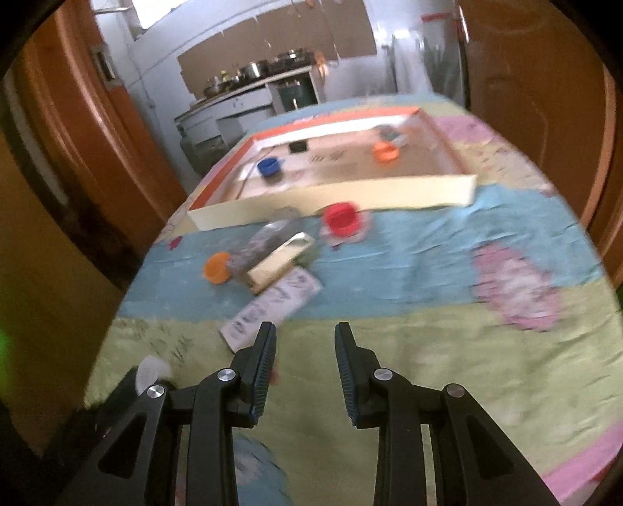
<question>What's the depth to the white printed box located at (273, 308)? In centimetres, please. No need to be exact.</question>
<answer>Approx. 16 centimetres</answer>
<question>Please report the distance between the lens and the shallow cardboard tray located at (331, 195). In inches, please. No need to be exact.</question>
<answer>Approx. 8 inches</answer>
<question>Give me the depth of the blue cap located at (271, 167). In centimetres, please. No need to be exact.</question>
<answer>Approx. 29 centimetres</answer>
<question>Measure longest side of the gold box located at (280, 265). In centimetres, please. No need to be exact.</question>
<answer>Approx. 6 centimetres</answer>
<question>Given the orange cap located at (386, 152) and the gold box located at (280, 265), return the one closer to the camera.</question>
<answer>The gold box</answer>
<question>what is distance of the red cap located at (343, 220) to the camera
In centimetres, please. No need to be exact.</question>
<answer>Approx. 20 centimetres</answer>
